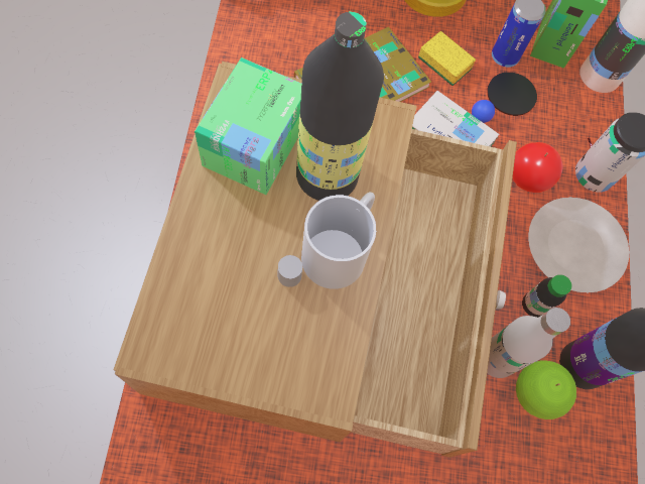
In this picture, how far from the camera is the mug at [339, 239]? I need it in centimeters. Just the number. 88.3
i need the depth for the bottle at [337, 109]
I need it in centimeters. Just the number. 69.3
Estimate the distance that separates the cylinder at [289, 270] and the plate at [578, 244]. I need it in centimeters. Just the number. 52.8
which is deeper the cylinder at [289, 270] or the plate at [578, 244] plate
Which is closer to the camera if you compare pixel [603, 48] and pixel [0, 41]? pixel [603, 48]
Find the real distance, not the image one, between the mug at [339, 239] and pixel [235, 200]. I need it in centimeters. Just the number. 15.2
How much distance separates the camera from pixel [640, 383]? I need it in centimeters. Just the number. 185.3
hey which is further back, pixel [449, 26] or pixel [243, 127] pixel [449, 26]
